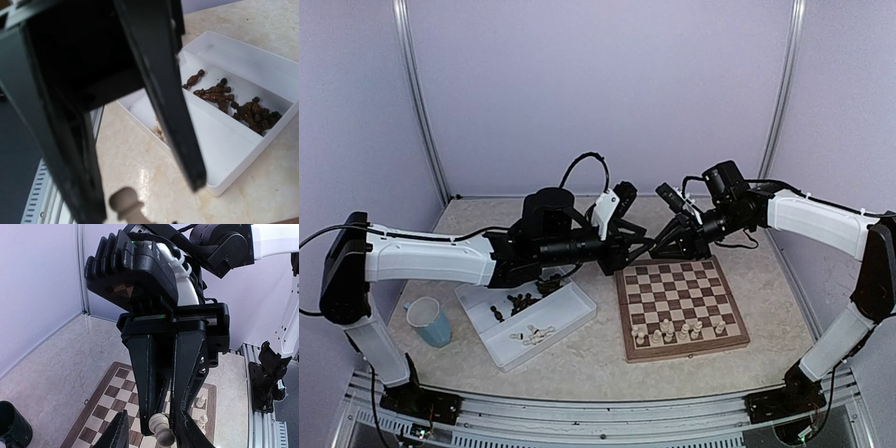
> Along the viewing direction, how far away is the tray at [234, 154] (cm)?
34.2
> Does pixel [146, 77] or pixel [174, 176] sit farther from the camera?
pixel [174, 176]
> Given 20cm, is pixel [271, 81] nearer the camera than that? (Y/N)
N
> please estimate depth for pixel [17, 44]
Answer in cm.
8.1
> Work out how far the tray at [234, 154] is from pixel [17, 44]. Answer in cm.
32.9
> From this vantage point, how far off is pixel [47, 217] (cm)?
37.8
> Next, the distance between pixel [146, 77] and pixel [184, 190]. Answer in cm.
29.5
